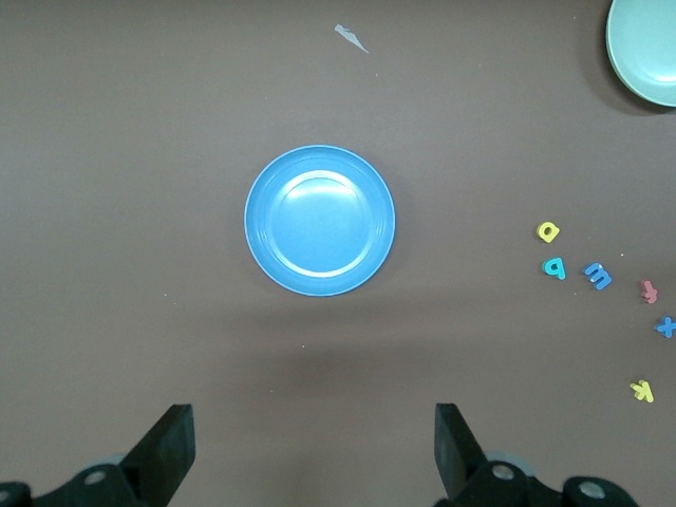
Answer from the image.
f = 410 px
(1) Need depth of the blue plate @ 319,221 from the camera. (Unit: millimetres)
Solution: 555mm
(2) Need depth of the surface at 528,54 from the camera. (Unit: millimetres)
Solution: 541mm
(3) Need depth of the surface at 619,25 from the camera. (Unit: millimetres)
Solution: 527mm
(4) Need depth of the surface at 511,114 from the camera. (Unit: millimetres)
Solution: 549mm
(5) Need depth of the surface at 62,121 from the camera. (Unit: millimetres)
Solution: 546mm
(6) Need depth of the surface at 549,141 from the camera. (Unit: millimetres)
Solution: 553mm
